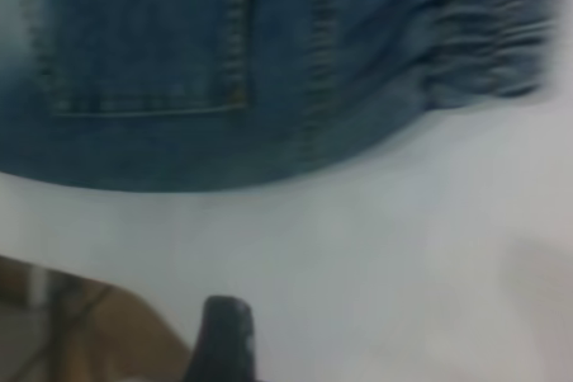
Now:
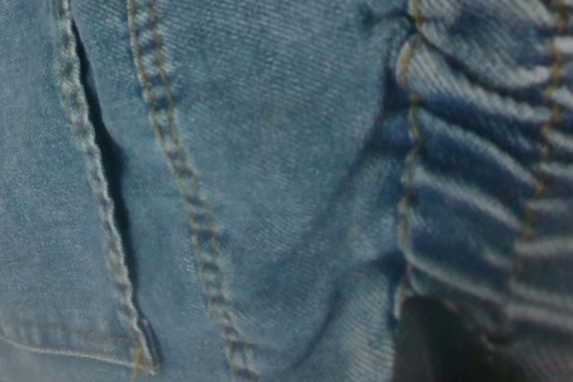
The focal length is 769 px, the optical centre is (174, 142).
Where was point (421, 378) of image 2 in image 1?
on the gripper
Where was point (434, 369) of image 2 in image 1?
on the gripper
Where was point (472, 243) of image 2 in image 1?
out of view
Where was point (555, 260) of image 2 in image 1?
out of view
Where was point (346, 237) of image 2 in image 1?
out of view
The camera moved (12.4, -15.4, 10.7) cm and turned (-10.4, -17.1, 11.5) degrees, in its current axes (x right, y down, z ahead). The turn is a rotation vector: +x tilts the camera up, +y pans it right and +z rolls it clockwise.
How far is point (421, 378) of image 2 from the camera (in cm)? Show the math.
Same point in image 1: it moves with the camera, so can't triangulate
Estimated depth ≈ 10.4 cm
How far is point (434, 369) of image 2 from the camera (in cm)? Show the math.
Same point in image 1: it moves with the camera, so can't triangulate
Estimated depth ≈ 10.0 cm
